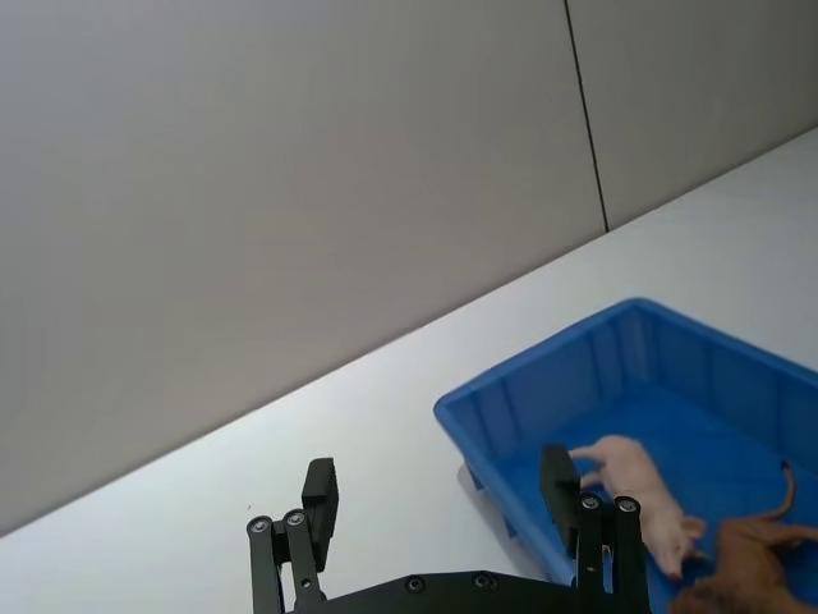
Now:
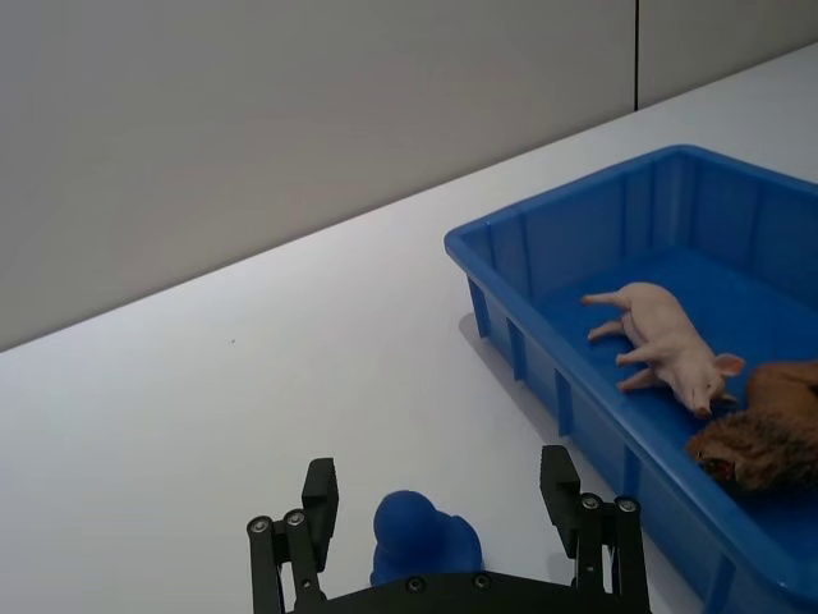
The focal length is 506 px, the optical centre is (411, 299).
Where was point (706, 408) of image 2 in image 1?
[677, 573]
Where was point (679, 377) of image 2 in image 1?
[652, 540]
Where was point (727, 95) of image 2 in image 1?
[688, 212]
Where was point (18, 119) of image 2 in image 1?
[58, 309]
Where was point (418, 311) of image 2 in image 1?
[419, 461]
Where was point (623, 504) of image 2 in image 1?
on the gripper
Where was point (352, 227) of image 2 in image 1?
[355, 369]
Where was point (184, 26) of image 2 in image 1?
[199, 216]
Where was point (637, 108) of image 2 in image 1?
[607, 228]
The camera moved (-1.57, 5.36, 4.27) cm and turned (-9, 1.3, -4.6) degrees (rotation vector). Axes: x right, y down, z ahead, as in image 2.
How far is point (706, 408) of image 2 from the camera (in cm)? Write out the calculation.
In image 1: (677, 573)
Lens distortion: small
Corrected for the turn = (677, 573) rotated by (9, -1.3, 4.6) degrees = (627, 493)
Shift in y = 493 - 408 = 85 px
Pixels from centre = 493 - 299 = 194 px
Depth = (focal length · move down - pixels from centre · move ahead) / shift = (506 · 5.36 - 194 · 4.27) / 85 = (2712.16 - 828.38) / 85 = 1883.78 / 85 = 22.2 cm
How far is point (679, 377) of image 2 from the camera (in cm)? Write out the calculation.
In image 1: (652, 540)
Lens distortion: small
Corrected for the turn = (652, 540) rotated by (9, -1.3, 4.6) degrees = (608, 463)
Shift in y = 463 - 377 = 86 px
Pixels from centre = 463 - 299 = 164 px
Depth = (focal length · move down - pixels from centre · move ahead) / shift = (506 · 5.36 - 164 · 4.27) / 86 = (2712.16 - 700.28) / 86 = 2011.88 / 86 = 23.4 cm
